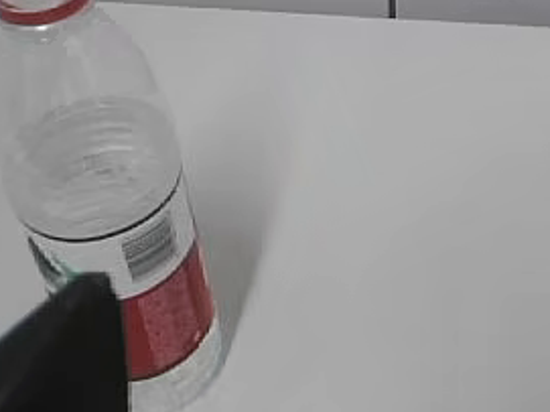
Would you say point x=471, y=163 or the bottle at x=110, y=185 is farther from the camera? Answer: point x=471, y=163
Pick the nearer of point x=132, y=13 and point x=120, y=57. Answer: Point x=120, y=57, it seems.
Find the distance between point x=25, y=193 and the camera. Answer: Estimated at 36 cm.
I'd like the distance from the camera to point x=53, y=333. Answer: Roughly 10 cm.
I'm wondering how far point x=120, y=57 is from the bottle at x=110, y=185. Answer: About 5 cm apart.
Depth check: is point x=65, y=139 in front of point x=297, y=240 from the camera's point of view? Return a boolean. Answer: True
